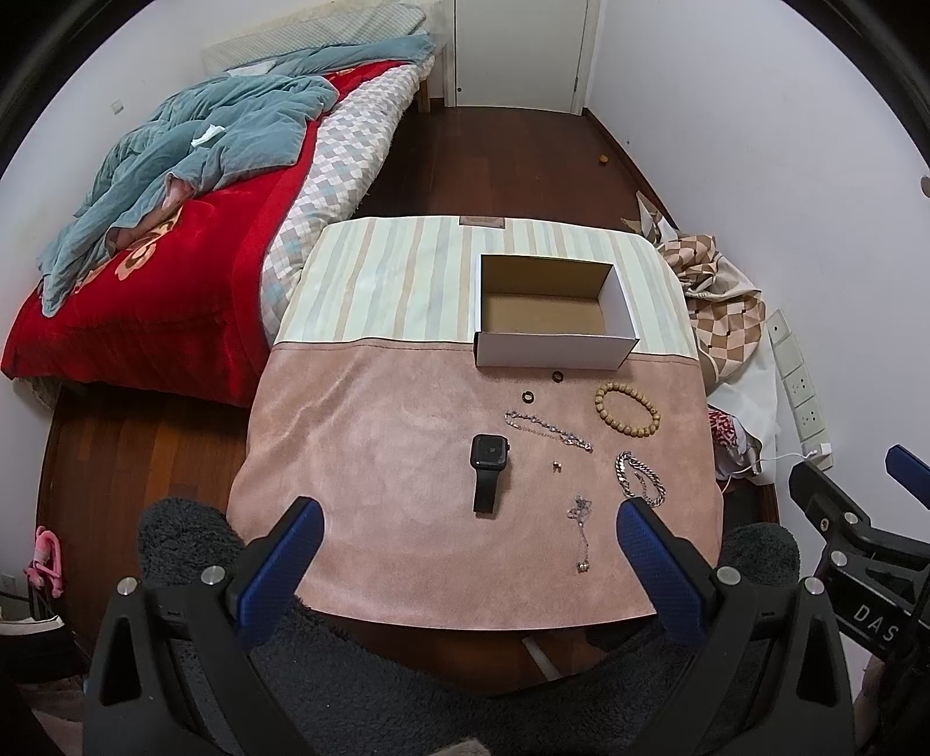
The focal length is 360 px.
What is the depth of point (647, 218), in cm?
87.7
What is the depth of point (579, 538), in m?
0.327
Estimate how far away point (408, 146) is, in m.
1.482
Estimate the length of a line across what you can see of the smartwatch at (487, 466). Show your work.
Real span ≈ 7.7 cm
Opposite edges: (483, 514), (491, 434)
Apparent span = √((491 - 483)² + (514 - 434)²) = 80 px
